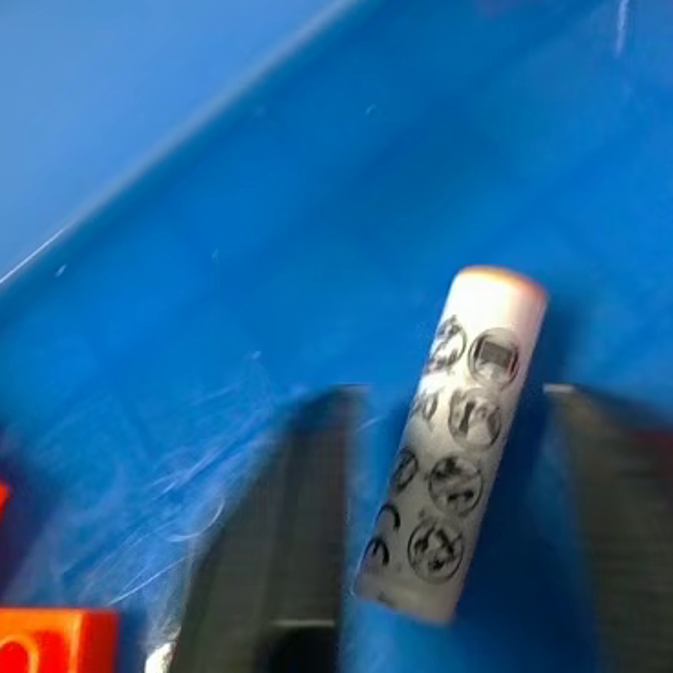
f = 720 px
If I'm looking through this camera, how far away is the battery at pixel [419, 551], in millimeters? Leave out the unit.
102
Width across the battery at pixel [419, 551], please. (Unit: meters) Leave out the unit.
0.014
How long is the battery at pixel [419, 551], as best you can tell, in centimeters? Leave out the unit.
5.2
